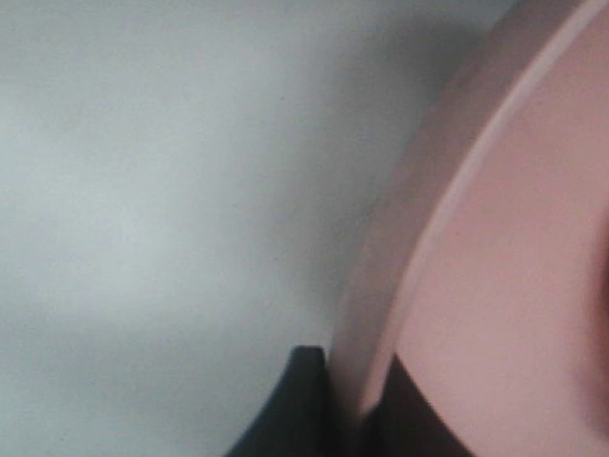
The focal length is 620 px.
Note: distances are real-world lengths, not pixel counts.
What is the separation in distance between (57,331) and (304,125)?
100 mm

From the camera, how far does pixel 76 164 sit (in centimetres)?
18.2

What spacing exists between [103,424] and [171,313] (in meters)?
0.041

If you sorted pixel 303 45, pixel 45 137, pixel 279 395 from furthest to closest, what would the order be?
pixel 303 45 → pixel 45 137 → pixel 279 395

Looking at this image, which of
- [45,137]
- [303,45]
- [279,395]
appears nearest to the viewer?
[279,395]

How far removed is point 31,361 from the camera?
0.623ft

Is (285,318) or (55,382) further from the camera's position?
(285,318)

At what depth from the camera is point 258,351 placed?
0.223 meters

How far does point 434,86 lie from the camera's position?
0.751ft

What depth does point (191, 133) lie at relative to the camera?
19.4 centimetres

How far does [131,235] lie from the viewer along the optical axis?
194mm

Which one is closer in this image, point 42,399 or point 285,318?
point 42,399

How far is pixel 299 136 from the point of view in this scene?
0.210m

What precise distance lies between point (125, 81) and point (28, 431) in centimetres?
10.9

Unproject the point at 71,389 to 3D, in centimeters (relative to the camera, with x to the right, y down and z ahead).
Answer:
(-7.1, 4.9, 19.7)

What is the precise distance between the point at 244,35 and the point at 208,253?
2.76 inches

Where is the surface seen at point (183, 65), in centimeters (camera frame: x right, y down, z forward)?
(-3.6, -4.9, 18.8)

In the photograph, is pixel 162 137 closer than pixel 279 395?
No

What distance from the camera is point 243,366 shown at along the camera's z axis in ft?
0.727

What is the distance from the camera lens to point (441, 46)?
0.226 meters

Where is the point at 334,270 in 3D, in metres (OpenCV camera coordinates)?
(0.011, 0.016, 0.229)

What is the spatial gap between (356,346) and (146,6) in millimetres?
130

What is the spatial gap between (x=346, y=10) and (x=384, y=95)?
3.2 cm
